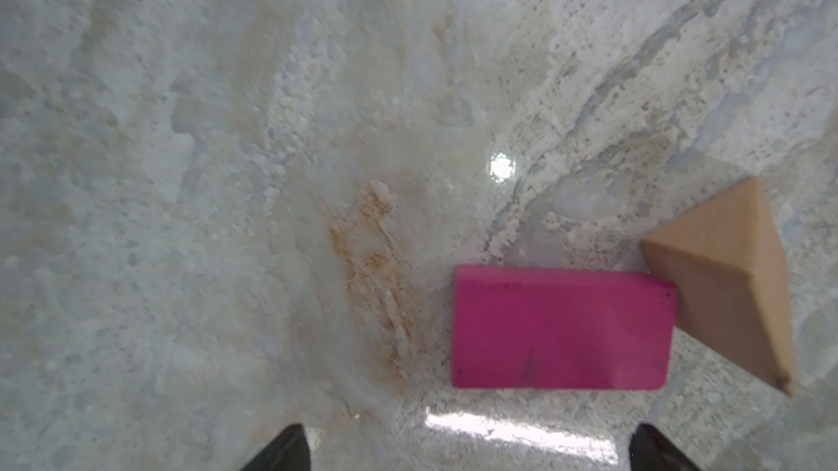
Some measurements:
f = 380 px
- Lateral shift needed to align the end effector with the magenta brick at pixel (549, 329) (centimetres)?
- 2 centimetres to the right, more or less.
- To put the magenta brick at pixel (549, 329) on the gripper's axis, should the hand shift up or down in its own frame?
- You'd move up.
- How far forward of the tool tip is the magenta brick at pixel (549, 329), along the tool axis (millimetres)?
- Roughly 14 millimetres.
